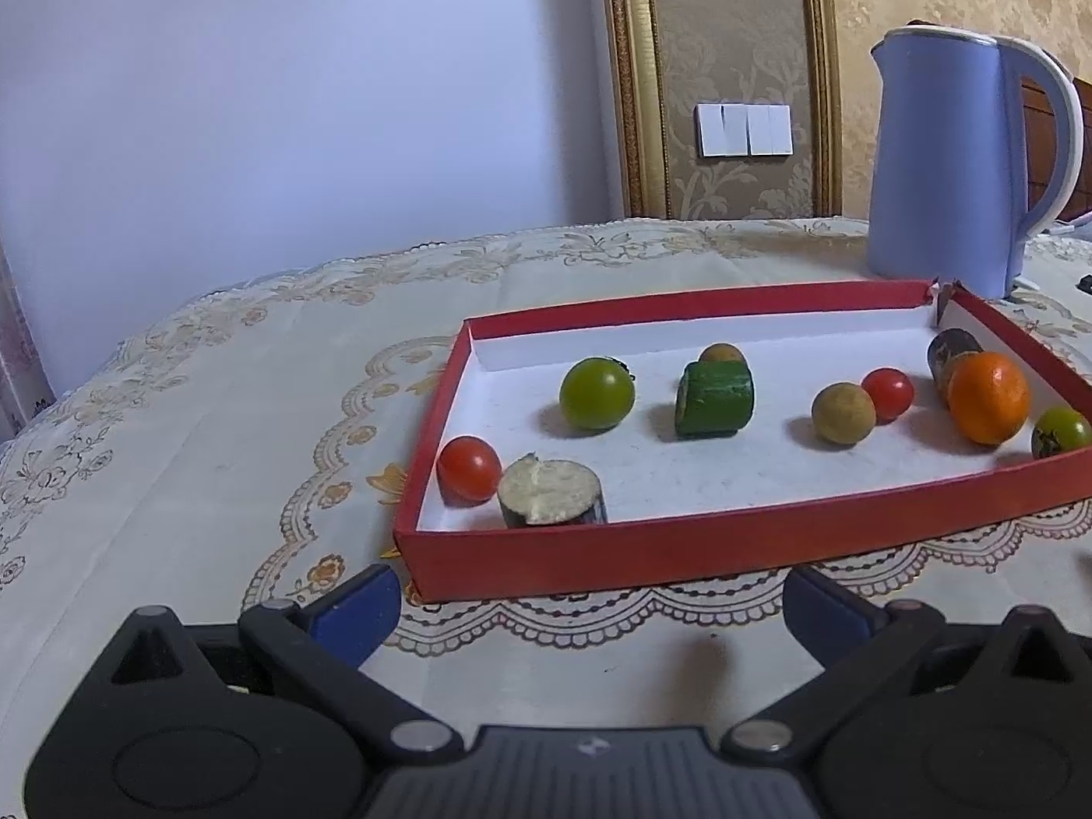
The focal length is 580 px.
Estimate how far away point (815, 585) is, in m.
0.114
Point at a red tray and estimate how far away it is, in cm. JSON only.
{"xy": [765, 540], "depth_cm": 18.1}
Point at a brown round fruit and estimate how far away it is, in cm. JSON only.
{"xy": [843, 416], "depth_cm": 23.9}
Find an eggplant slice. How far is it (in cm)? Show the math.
Position in the image: (552, 491)
Endpoints: (498, 490), (601, 490)
Size in the image = 601 - 498 = 103 px
Real size ≈ 3.4 cm
Depth = focal length * real size / size in the image = 580 * 3.4 / 103 = 19.1 cm
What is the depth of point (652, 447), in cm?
26.1
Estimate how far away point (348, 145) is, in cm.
80.9
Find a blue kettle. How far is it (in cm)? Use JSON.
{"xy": [963, 163], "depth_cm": 35.7}
